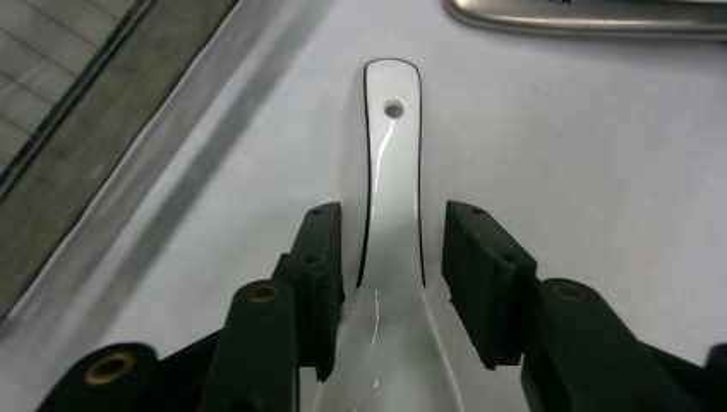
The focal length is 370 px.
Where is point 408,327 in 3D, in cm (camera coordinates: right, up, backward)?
(1.2, -3.1, -9.5)

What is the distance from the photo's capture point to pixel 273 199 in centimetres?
11.3

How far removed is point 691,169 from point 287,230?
138 millimetres

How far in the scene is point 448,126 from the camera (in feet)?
0.394

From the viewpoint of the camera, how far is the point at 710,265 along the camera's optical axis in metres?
0.125

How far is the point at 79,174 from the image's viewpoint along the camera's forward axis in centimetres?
9.5

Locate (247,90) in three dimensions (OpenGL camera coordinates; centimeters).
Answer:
(-3.6, 3.6, -11.5)

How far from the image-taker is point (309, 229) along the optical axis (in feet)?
0.271

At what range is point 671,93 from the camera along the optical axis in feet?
0.422

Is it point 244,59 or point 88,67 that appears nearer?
point 88,67

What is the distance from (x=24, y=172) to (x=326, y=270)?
6.9 centimetres

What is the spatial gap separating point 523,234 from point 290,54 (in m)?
0.094

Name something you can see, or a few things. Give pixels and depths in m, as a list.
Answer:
- white ceramic spoon (393, 198): 0.113 m

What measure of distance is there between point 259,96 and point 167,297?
0.066 metres

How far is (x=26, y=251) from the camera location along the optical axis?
0.093 m

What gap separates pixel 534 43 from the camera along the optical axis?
12.5 cm

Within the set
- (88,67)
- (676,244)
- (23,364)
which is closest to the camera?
(88,67)

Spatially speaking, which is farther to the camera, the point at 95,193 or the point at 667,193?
the point at 667,193
